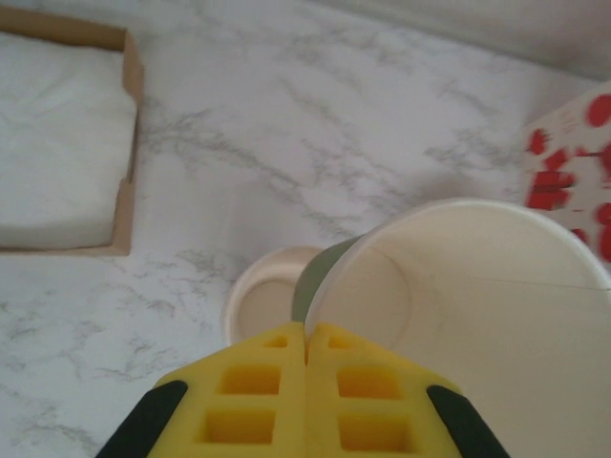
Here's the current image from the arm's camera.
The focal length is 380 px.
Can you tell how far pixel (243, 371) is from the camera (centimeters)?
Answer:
Close to 7.0 centimeters.
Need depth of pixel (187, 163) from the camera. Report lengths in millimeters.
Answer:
Maybe 391 millimeters.
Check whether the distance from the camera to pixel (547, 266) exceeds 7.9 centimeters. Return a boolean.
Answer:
True
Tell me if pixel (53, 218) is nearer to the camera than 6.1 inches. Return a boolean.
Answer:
False
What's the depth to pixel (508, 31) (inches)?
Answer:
Somewhere near 19.9 inches.
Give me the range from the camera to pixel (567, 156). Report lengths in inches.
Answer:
Approximately 16.5 inches.
